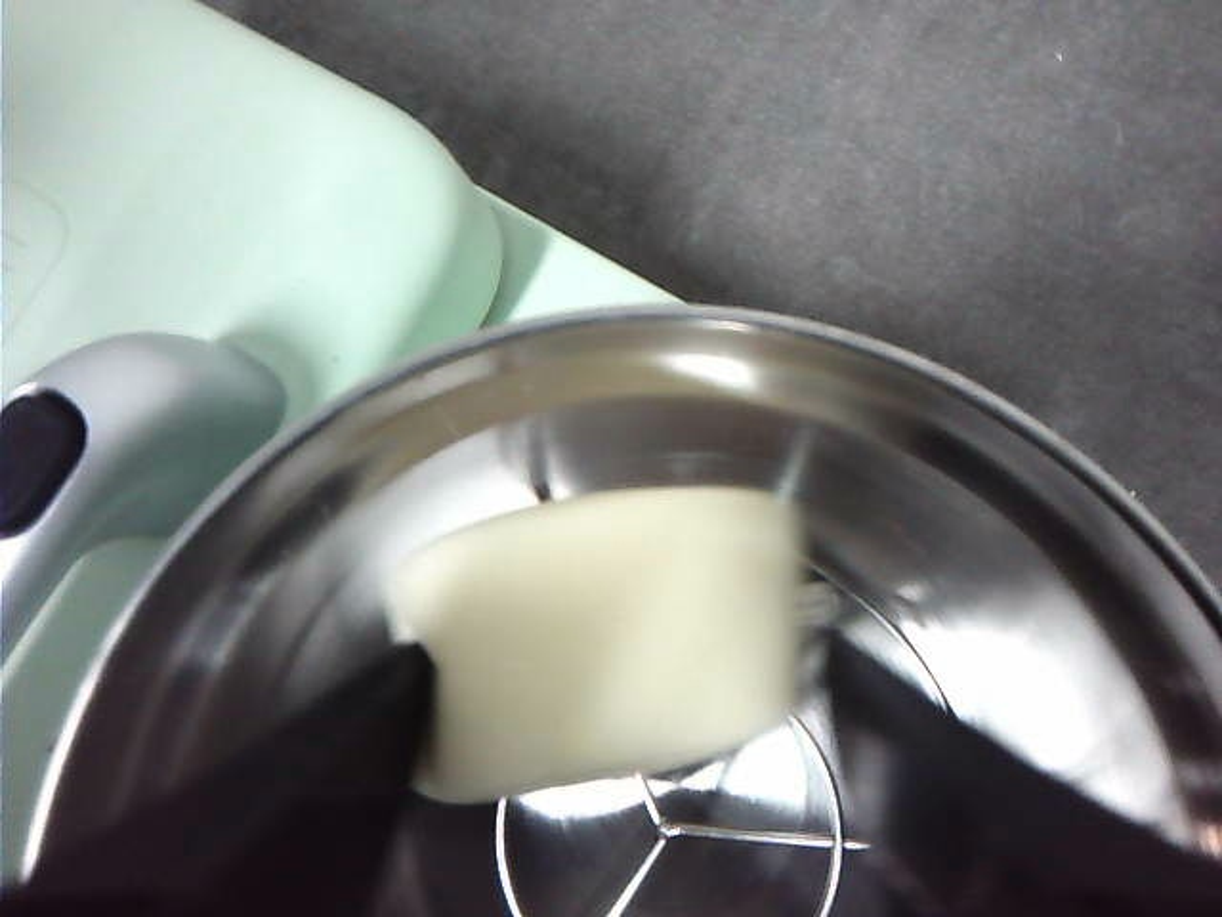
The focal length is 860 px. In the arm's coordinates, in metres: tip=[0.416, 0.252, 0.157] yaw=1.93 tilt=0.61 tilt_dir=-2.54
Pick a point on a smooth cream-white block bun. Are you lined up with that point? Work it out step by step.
Smooth cream-white block bun: pixel (602, 633)
Spot straight below the gripper: (633, 662)
Gap right in the image ~ -0.004 m
Gap up in the image ~ 0.005 m
Image right, in the arm's axes = (cos(yaw), sin(yaw)) = (cos(1.93), sin(1.93)) = (-0.352, 0.936)
Image up, in the arm's axes = (-sin(yaw), cos(yaw)) = (-0.936, -0.352)
Move = gap right * image right + gap up * image up = -0.004 * (-0.352, 0.936) + 0.005 * (-0.936, -0.352) = (-0.003, -0.006) m
New position = tip + move = (0.416, 0.252) + (-0.003, -0.006) = (0.413, 0.246) m
Length of the move = sqrt((-0.003)**2 + (-0.006)**2) = 0.007 m
Lined up (within 0.02 m)? 0.007 < 0.02, so yes
